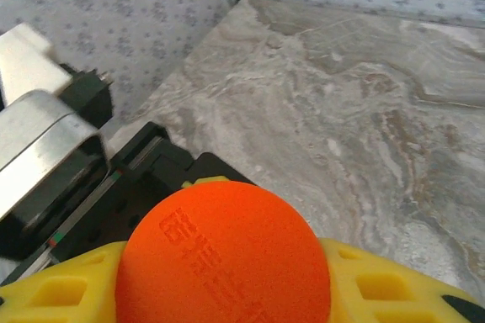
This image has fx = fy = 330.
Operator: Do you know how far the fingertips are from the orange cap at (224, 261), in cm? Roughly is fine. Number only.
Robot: 2
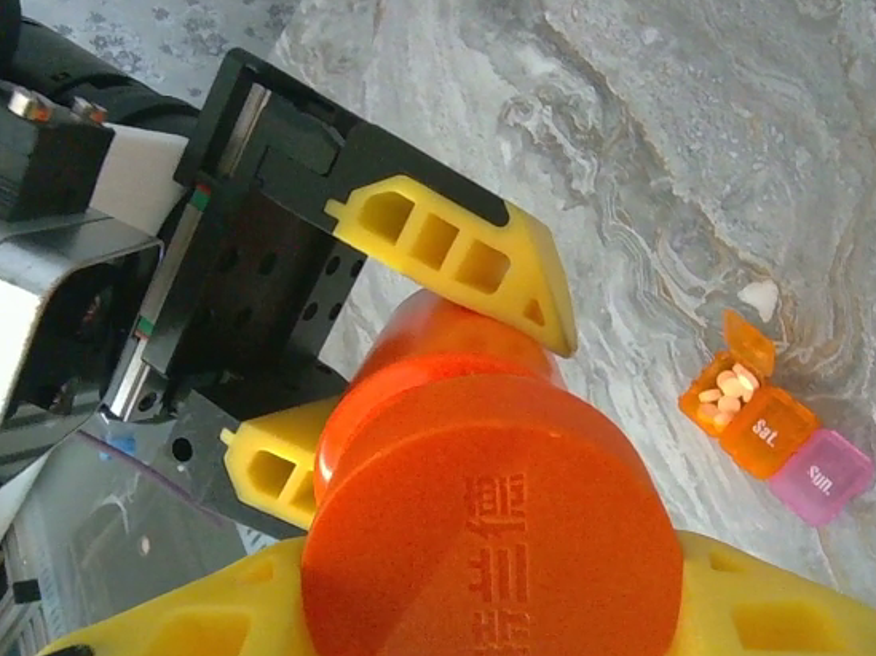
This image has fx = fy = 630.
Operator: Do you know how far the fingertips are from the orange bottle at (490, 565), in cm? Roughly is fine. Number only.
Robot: 2
